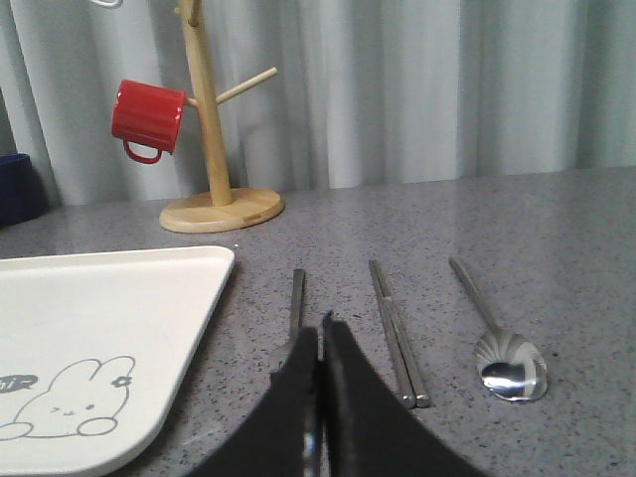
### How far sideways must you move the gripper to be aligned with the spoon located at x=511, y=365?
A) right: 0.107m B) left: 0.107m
A

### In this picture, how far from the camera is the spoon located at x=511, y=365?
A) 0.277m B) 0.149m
A

